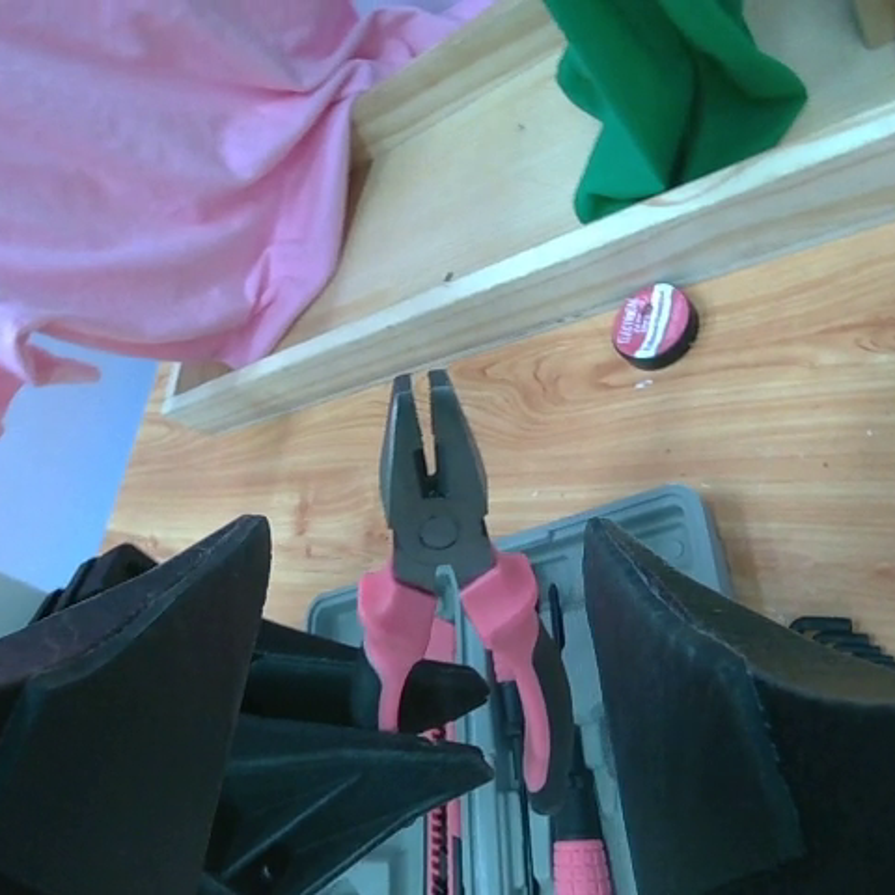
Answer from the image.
end effector lateral offset to the pink-handled screwdriver at (578, 843):
5.5 cm to the right.
tool tip to the grey tool case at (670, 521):
19.8 cm.
